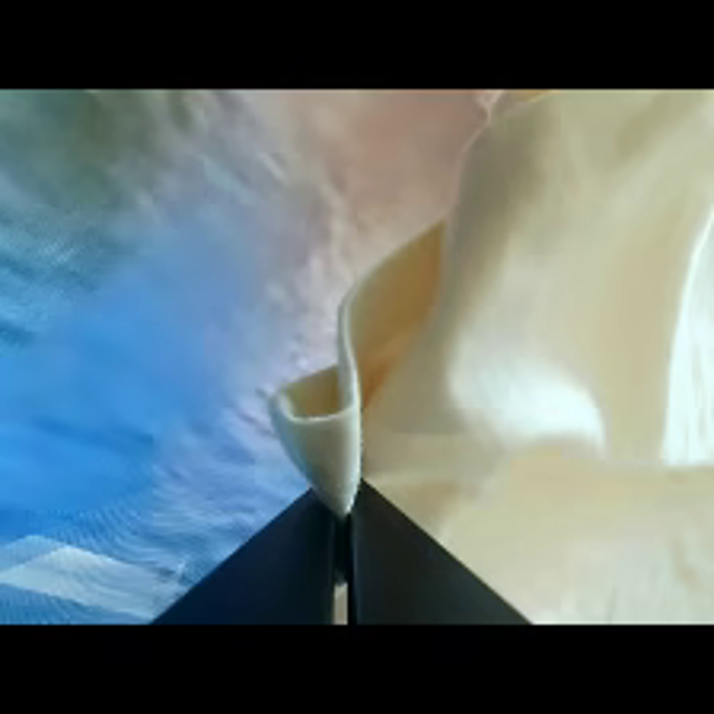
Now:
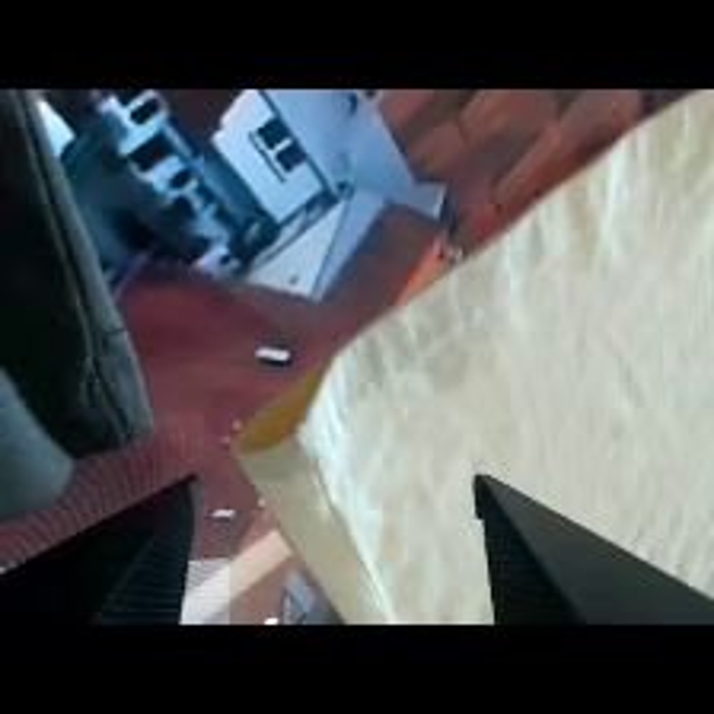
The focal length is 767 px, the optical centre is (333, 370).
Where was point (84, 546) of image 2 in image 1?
on the gripper
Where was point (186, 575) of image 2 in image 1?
on the gripper
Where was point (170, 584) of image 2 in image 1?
on the gripper
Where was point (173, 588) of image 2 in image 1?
on the gripper
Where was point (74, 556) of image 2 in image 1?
on the gripper
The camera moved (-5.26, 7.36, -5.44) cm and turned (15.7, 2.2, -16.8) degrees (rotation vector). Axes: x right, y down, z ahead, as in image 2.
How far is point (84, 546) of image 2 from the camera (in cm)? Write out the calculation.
In image 1: it moves with the camera, so can't triangulate
Depth by eye ≈ 11.1 cm
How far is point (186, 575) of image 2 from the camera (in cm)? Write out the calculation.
In image 1: it moves with the camera, so can't triangulate
Depth by eye ≈ 13.2 cm
